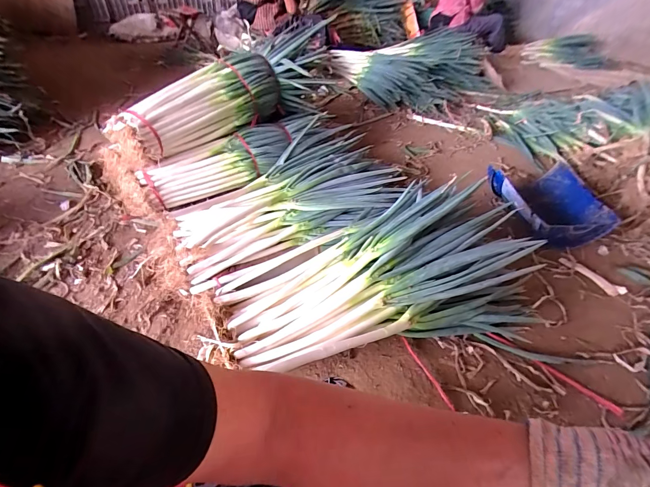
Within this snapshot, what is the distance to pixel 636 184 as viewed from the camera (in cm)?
143.3

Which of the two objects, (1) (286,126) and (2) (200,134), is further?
(1) (286,126)

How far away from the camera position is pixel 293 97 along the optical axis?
150.9cm

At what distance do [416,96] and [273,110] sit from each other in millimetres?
1258

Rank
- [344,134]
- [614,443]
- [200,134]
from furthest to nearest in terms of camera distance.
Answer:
1. [344,134]
2. [200,134]
3. [614,443]

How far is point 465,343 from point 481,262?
246 millimetres

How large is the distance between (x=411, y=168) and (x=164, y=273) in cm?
121.4

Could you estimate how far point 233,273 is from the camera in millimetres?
1037

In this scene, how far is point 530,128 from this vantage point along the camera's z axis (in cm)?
204.7

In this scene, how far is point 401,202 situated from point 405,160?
0.75 meters

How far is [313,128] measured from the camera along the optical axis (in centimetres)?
151.5

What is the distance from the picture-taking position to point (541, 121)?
204.4cm

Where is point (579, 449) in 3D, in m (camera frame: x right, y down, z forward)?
(0.192, 0.155, 0.250)

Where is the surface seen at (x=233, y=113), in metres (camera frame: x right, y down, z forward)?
(-0.377, -0.531, 1.355)

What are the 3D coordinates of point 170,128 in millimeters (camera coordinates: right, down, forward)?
(-593, -442, 1264)

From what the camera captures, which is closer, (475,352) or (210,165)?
(475,352)

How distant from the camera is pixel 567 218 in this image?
1.34 meters

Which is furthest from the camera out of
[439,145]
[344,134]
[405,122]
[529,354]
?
[405,122]

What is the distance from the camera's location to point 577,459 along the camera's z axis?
246 mm

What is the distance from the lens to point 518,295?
1.03 metres

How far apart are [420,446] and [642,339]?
110.3cm

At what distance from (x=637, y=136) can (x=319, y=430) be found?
2112mm
